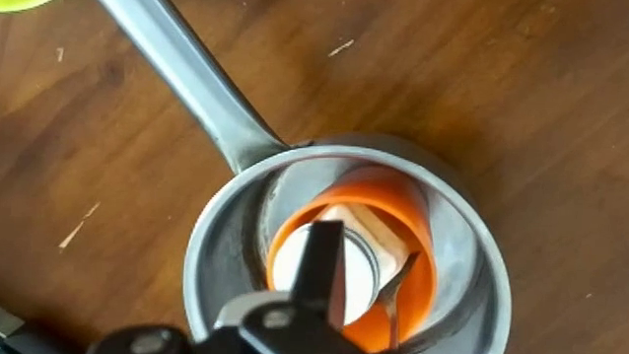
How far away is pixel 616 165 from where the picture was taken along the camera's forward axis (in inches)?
14.54

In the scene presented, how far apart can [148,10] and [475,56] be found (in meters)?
0.165

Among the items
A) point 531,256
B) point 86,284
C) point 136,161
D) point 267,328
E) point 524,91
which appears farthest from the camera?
point 86,284

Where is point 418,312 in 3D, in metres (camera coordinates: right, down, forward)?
(0.047, 0.061, 0.323)

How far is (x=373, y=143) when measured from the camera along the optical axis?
336mm

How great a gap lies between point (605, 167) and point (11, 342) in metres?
0.361

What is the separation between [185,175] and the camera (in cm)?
42.6

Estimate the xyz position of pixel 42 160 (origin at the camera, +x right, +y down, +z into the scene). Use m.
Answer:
(-0.155, -0.010, 0.442)

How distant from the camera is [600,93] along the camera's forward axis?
0.360 meters

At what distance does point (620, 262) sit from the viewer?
0.385 m

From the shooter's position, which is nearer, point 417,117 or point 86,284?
point 417,117

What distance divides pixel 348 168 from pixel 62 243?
18.7cm

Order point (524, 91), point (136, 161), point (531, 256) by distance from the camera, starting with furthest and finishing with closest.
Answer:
1. point (136, 161)
2. point (531, 256)
3. point (524, 91)

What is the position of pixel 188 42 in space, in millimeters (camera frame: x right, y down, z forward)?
(-51, -56, 307)

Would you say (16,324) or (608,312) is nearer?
(608,312)

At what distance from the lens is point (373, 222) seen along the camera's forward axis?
0.317 metres

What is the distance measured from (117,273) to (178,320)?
4.7 centimetres

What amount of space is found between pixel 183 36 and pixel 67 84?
0.144 m

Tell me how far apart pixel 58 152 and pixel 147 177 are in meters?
0.053

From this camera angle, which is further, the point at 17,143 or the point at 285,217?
the point at 17,143

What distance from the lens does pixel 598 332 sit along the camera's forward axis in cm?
40.1

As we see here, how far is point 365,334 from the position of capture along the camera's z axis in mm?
323

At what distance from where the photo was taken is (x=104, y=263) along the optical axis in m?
0.457
